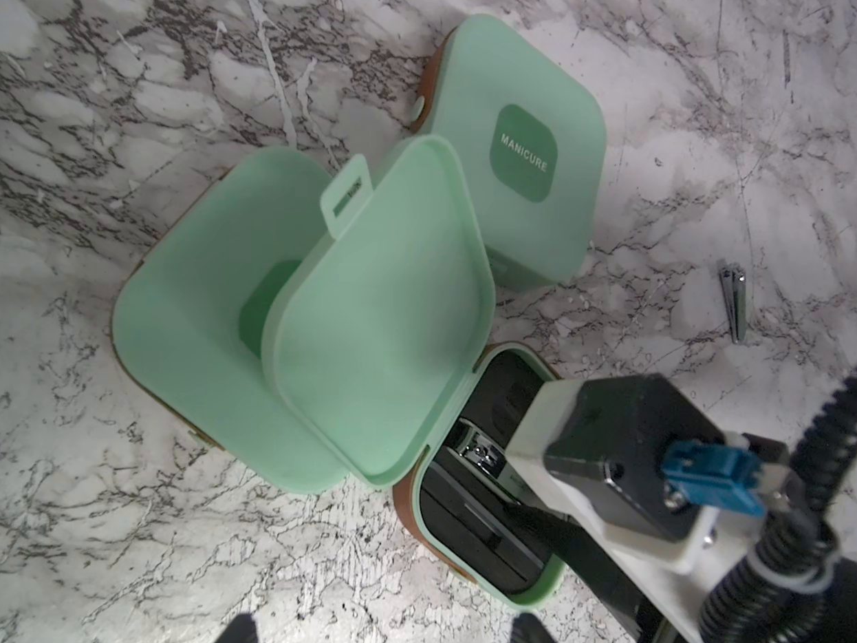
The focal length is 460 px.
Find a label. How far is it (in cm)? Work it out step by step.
Pixel: (523, 151)
Edges: (515, 190), (532, 116)
Apparent span = sqrt((532 - 515)**2 + (190 - 116)**2) = 76 px
Real span ~ 3.9 cm
Depth = focal length * real span / apparent span = 460 * 3.9 / 76 = 23.6 cm
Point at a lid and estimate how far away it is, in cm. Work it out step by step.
Pixel: (382, 314)
Edges: (326, 444), (455, 153)
Apparent span = sqrt((455 - 326)**2 + (444 - 153)**2) = 318 px
Real span ~ 10.3 cm
Depth = focal length * real span / apparent span = 460 * 10.3 / 318 = 14.9 cm
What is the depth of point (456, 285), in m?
0.188
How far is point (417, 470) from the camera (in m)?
0.208
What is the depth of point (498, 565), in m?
0.229
